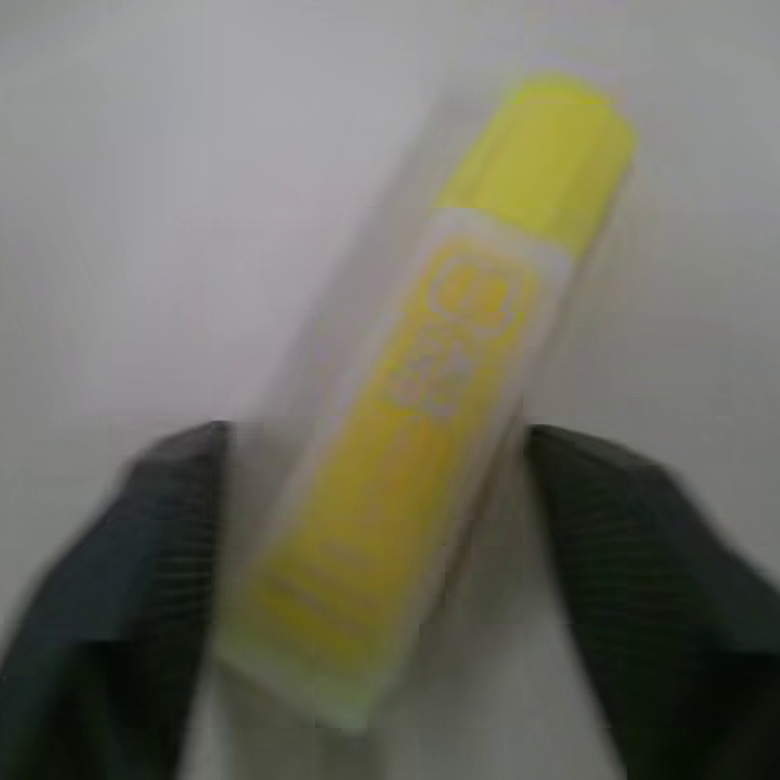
1. How wide does the yellow highlighter measure? In cm, please.
2.3 cm
2. the depth at the yellow highlighter? In cm, please.
8.1 cm
